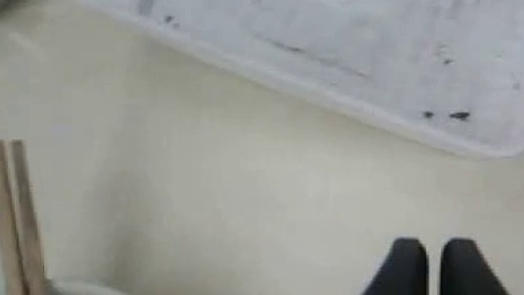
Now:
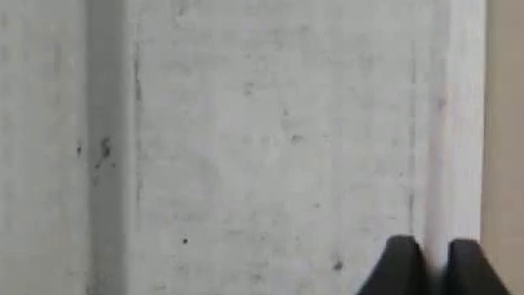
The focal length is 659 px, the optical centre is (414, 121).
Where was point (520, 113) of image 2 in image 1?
out of view
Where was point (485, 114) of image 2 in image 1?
out of view
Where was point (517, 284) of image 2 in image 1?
out of view
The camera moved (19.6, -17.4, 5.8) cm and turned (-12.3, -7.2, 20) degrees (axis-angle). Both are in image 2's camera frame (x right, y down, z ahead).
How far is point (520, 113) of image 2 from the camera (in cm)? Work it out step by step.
In image 1: out of view, so can't triangulate
Depth by eye ≈ 19.3 cm
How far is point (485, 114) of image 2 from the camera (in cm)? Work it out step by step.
In image 1: out of view, so can't triangulate
Depth by eye ≈ 19.5 cm
